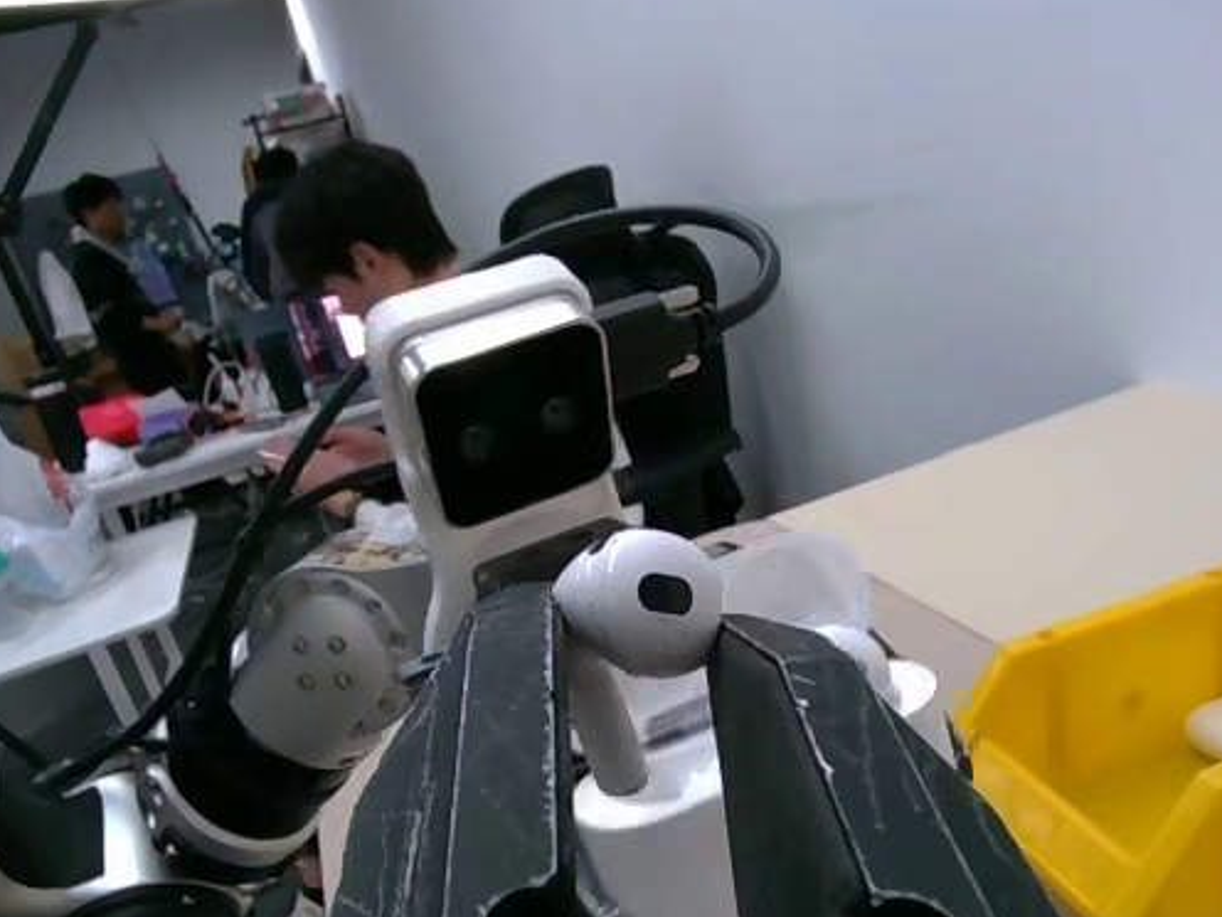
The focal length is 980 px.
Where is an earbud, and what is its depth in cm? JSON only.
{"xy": [636, 595], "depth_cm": 9.6}
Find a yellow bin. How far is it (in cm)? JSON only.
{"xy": [1173, 849], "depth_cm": 30.2}
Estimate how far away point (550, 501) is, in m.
0.21
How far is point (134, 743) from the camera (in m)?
0.33
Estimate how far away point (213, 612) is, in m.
0.29
